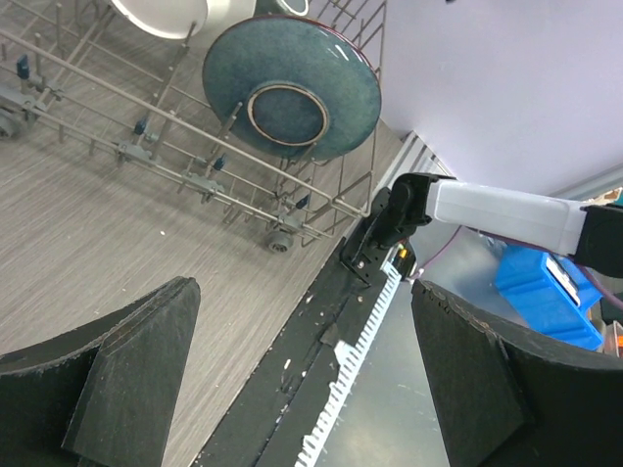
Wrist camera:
### camera-to-spot at pixel <537, 225> minus camera-to-spot at pixel <507, 336>?
A) 33.9 centimetres
B) 21.1 centimetres
C) 54.4 centimetres
A

### camera-to-spot at pixel <398, 273> minus camera-to-spot at pixel <493, 322>?
A) 438.9 centimetres
B) 56.1 centimetres
C) 111.3 centimetres
D) 221.0 centimetres
B

### camera-to-spot at pixel <281, 262> minus camera-to-spot at pixel <327, 78>?
A) 24.9 centimetres
B) 44.9 centimetres
C) 13.8 centimetres
C

### Give me the depth of the spot at pixel <354, 398>.
A) 109.3 centimetres
B) 231.1 centimetres
C) 51.7 centimetres
D) 24.5 centimetres
C

